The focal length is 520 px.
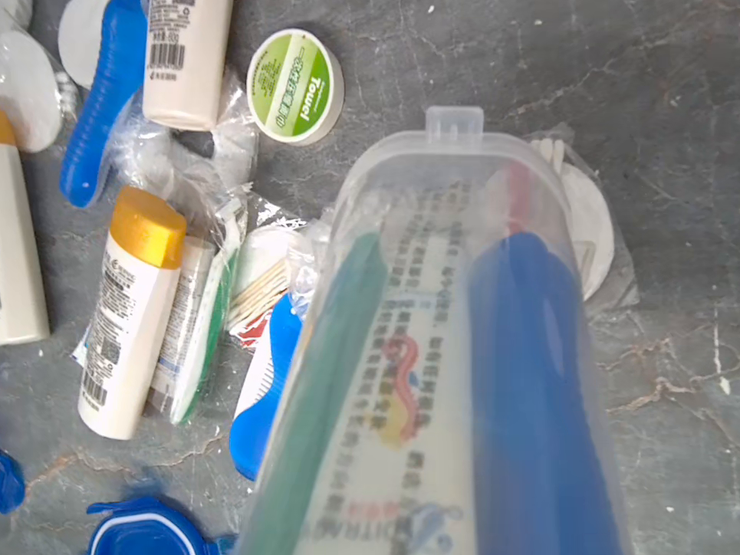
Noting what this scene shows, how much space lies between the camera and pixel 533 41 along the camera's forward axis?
215 mm

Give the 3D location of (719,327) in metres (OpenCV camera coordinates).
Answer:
(0.136, 0.018, 0.186)

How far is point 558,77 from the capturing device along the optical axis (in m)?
0.211

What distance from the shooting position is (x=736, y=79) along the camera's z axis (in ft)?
0.609

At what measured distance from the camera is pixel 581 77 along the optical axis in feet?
0.680

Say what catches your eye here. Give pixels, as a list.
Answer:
- clear jar [442, 428]

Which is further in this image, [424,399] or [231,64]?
[231,64]

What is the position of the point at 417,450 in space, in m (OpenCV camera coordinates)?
(0.007, 0.024, 0.074)

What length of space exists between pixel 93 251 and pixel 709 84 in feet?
1.021

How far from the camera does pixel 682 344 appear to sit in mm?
191

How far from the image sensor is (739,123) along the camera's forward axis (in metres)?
0.185

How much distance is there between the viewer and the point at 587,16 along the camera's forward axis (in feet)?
0.677

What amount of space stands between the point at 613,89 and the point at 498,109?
0.150 ft

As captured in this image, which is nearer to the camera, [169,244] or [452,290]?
[452,290]

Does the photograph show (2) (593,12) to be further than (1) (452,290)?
Yes

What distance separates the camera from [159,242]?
0.239 m

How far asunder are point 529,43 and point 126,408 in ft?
0.813

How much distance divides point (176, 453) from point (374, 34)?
225 millimetres
